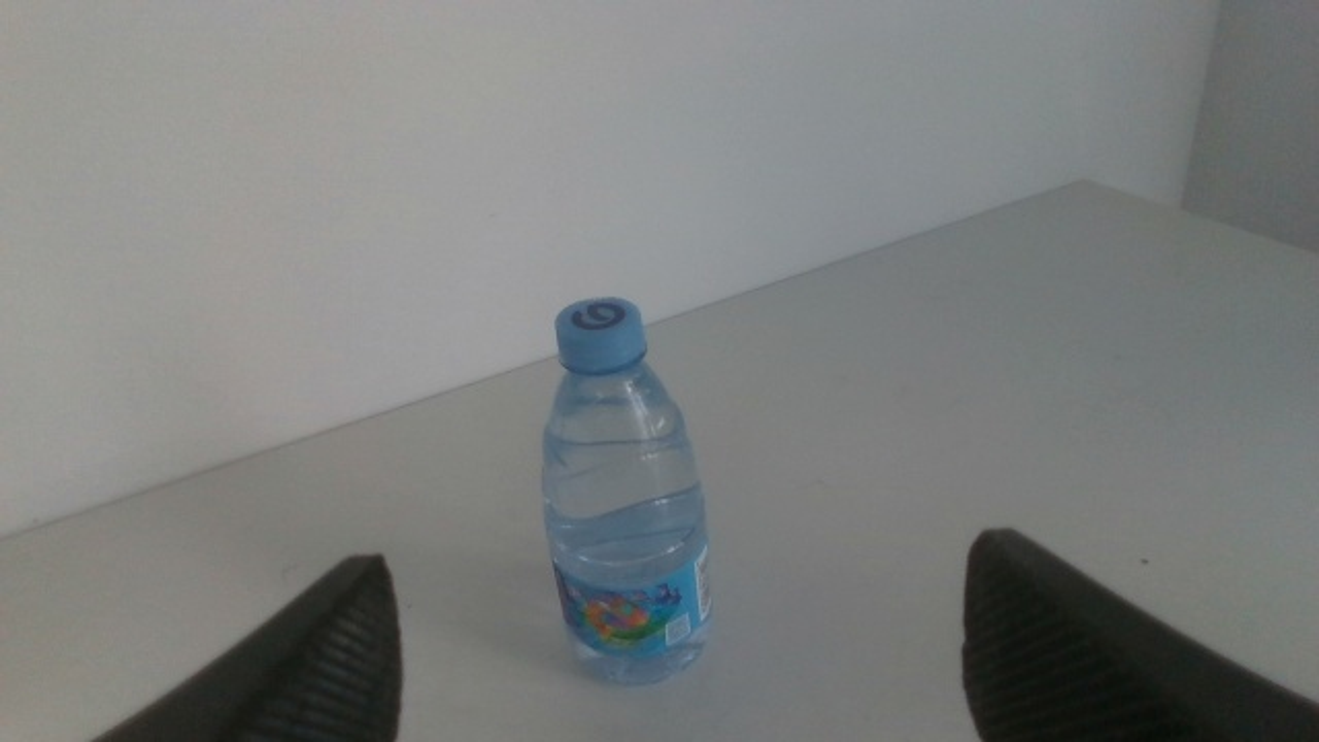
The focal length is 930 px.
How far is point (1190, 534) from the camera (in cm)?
44.0
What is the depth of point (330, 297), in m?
0.550
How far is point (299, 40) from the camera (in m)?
0.478
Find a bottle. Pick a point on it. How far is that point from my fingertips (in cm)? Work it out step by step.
Where the fingertips would meet: pixel (697, 600), depth ≈ 11.9 cm
Bottle: pixel (625, 506), depth ≈ 35.1 cm
Forward = object depth - fingertip depth = 35.1 - 11.9 = 23.2 cm
Right of the fingertips ≈ -2.0 cm
Down from the fingertips ≈ 2.0 cm
Total distance = √(forward² + right² + down²) = √(23.2² + (-2.0)² + 2.0²) = 23.4 cm
